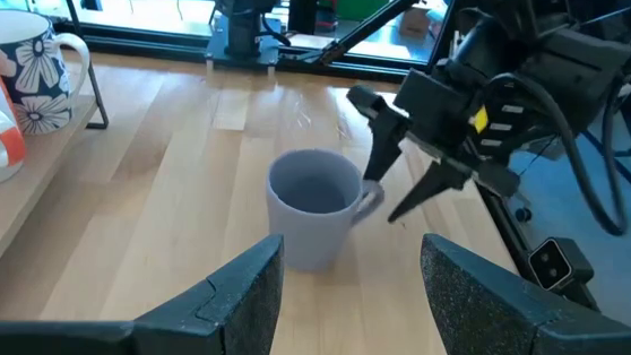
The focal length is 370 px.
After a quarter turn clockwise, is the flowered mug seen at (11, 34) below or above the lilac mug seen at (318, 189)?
above
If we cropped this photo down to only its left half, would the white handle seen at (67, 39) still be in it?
yes
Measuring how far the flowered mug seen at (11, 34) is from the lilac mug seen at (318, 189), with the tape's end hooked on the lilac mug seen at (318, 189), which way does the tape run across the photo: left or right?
left
